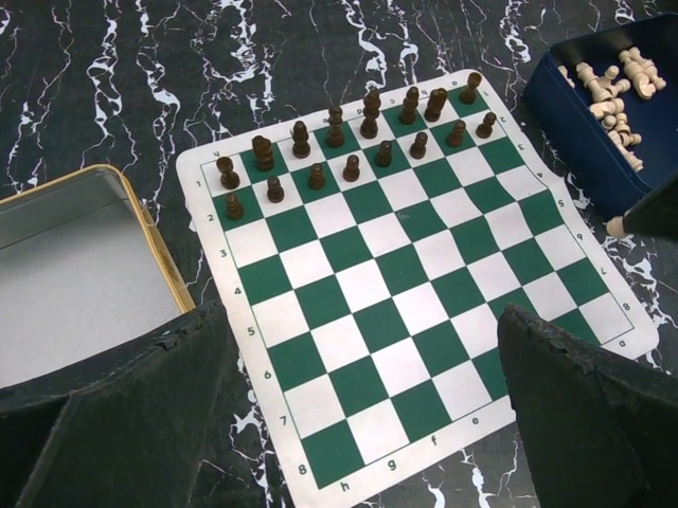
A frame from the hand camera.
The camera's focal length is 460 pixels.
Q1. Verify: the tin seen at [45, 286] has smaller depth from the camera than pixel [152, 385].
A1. nope

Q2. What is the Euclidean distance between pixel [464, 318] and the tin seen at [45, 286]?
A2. I'd say 13.6 inches.

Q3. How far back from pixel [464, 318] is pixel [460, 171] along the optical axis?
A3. Roughly 2.3 inches farther from the camera.

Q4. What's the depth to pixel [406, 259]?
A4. It's roughly 15.7 inches from the lens.

